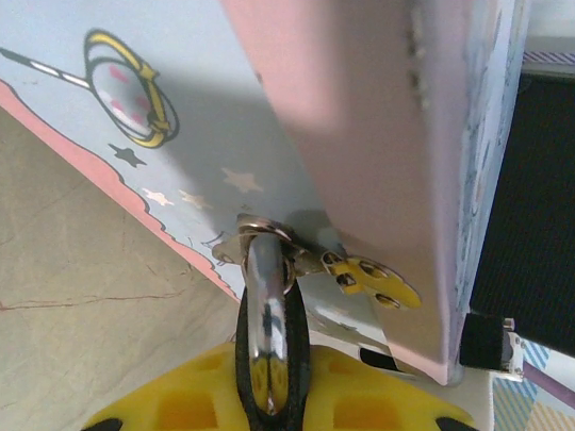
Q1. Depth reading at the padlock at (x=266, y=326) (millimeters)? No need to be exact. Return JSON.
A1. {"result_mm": 66}

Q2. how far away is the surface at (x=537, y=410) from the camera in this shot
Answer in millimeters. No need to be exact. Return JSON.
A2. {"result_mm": 562}

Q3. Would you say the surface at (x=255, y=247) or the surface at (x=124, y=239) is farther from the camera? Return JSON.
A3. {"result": "surface at (x=124, y=239)"}

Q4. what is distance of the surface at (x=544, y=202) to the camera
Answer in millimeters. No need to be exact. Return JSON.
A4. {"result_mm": 464}

